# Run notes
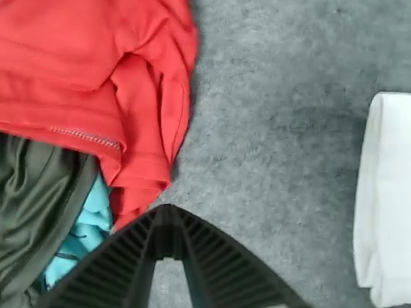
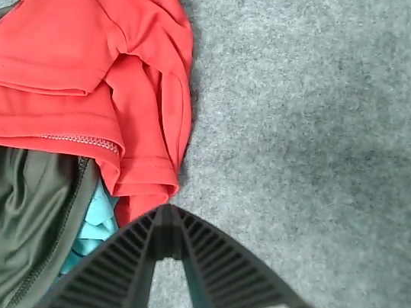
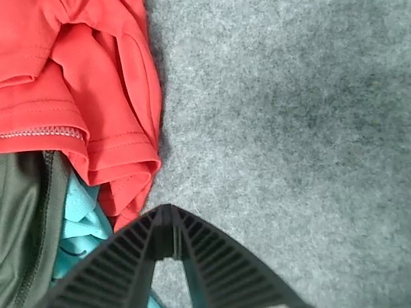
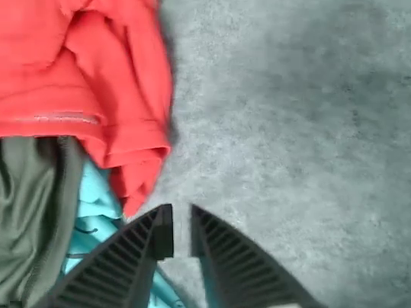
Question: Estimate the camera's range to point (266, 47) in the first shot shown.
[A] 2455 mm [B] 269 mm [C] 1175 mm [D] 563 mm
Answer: B

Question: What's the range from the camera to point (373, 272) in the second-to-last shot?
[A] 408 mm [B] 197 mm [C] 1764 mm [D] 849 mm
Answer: B

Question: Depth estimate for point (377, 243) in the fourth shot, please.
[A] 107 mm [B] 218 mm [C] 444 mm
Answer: B

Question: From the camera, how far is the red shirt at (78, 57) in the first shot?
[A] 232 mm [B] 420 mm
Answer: A

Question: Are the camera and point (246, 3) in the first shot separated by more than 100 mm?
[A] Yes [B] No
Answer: A

